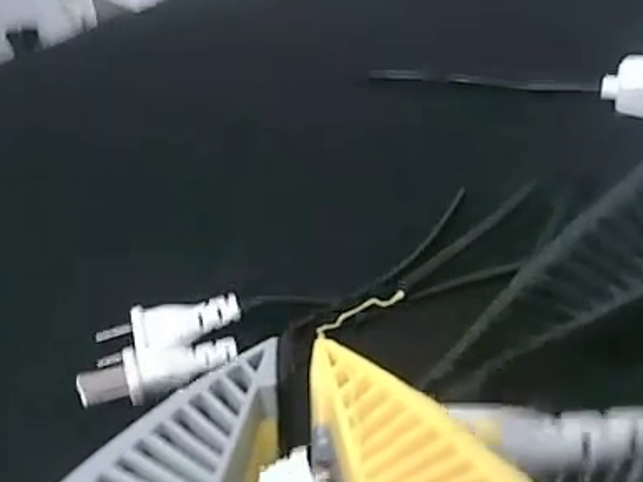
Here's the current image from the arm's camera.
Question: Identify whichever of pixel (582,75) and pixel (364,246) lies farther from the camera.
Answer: pixel (582,75)

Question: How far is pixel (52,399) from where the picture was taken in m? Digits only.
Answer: 0.267

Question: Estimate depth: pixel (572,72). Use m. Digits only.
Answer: 0.388

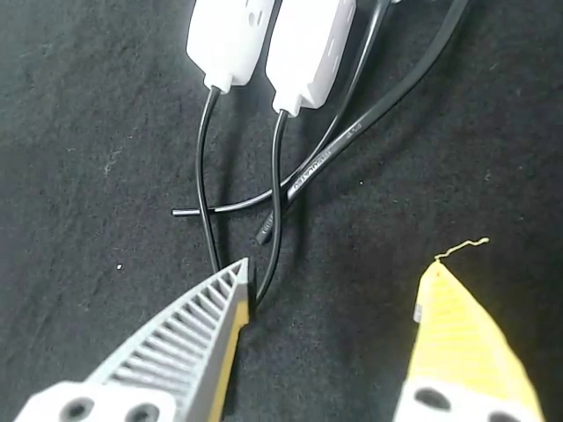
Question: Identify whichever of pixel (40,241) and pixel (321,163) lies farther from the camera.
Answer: pixel (40,241)

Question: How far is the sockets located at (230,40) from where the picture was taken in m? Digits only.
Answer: 0.170

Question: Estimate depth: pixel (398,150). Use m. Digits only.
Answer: 0.158

